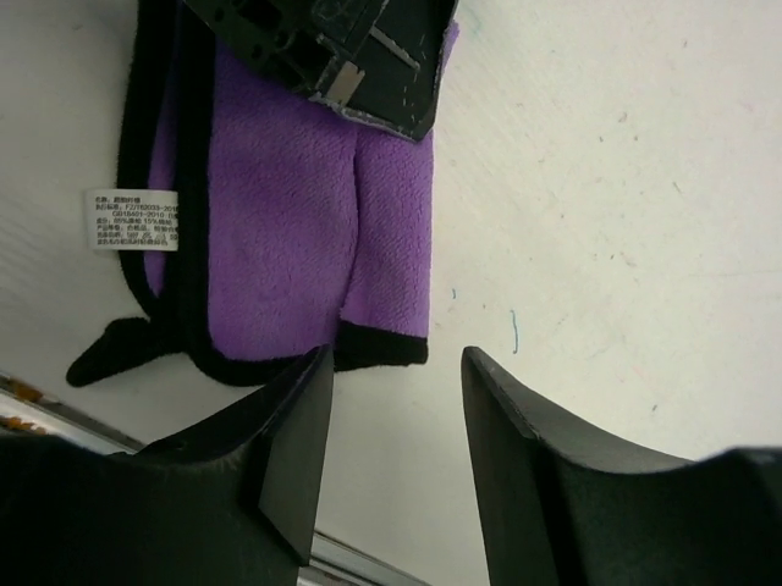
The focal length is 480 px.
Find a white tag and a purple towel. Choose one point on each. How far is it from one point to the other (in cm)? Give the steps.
White tag: at (126, 219), depth ~ 16.3 cm
Purple towel: at (306, 253), depth ~ 18.0 cm
Offset in the image plane ~ 6.0 cm
Depth offset = 18.0 - 16.3 = 1.7 cm
Total distance = sqrt(offset in the image plane**2 + depth offset**2) = sqrt(6.0**2 + 1.7**2) = 6.2 cm
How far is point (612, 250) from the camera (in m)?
0.277
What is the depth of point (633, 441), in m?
0.312
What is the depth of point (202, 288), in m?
0.168
